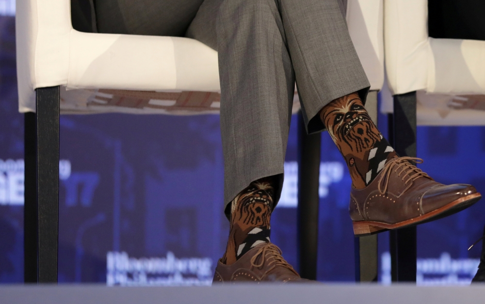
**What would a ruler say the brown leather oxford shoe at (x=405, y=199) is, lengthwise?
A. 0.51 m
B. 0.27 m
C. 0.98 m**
B

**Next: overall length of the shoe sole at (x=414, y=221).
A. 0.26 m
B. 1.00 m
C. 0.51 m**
A

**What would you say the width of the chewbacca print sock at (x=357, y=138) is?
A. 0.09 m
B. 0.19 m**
A

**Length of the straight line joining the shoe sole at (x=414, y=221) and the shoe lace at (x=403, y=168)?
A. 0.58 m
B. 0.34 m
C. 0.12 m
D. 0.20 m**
C

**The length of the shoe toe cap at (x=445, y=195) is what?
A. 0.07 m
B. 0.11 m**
B

